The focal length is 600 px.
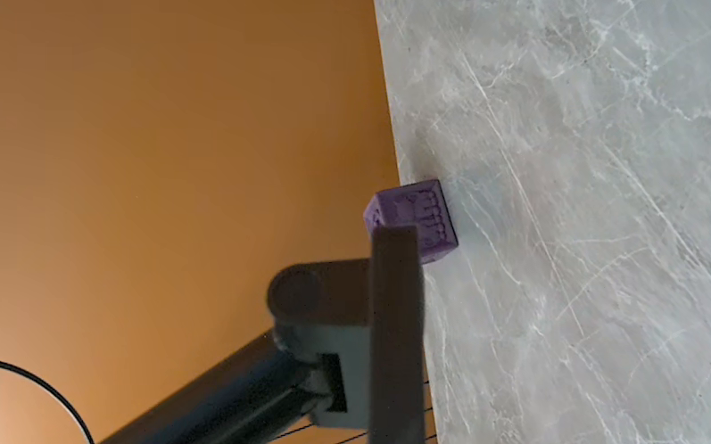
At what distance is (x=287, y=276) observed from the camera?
0.106 metres

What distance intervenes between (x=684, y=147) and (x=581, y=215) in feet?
0.267

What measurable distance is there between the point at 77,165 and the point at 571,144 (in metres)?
0.448

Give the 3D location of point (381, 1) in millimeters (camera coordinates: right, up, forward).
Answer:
(24, 175, 521)

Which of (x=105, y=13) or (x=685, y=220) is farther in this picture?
(x=105, y=13)

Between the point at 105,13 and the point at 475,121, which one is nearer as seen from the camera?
the point at 475,121

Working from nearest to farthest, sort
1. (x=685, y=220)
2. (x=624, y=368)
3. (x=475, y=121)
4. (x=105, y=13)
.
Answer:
(x=685, y=220) → (x=624, y=368) → (x=475, y=121) → (x=105, y=13)

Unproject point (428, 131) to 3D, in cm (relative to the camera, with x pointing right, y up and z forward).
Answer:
(6.1, 6.8, 48.7)

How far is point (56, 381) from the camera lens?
0.602 metres

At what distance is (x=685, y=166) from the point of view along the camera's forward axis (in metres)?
0.238

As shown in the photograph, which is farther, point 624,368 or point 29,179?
point 29,179

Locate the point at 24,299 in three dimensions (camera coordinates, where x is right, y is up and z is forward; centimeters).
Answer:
(-30.5, -6.8, 58.1)

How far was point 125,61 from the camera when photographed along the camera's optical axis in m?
0.564

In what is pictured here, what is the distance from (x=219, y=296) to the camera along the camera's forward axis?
0.628 m

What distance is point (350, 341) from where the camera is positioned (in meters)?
0.102

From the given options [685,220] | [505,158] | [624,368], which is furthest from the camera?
[505,158]

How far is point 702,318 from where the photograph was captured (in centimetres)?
24.5

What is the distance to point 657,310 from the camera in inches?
10.67

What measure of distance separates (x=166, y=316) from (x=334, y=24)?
1.043 ft

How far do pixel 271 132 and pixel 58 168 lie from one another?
0.193m

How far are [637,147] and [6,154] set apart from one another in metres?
0.521

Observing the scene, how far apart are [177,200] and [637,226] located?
445mm

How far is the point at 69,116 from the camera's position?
22.09 inches
